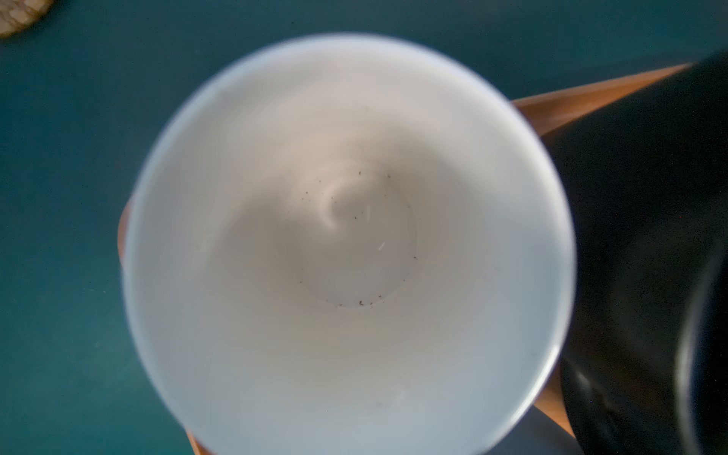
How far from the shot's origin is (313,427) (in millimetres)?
65

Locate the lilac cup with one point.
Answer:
[346,236]

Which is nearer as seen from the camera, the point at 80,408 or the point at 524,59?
the point at 524,59

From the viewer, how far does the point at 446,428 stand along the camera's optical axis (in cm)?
6.0

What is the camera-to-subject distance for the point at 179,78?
118 mm

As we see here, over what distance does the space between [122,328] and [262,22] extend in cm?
16.7

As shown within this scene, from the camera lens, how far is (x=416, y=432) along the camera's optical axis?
6.3 cm

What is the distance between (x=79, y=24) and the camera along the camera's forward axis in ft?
0.373

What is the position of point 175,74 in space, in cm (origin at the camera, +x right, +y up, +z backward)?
(-8.5, 7.6, -11.8)

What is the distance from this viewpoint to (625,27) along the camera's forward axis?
11.6 centimetres

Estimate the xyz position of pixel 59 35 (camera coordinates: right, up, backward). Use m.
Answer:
(-0.134, 0.089, -0.114)

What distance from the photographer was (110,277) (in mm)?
138

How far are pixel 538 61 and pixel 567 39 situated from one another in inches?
0.56

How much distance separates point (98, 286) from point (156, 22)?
5.00 inches

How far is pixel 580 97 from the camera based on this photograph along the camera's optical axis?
0.110 m

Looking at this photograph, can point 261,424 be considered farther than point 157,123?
No
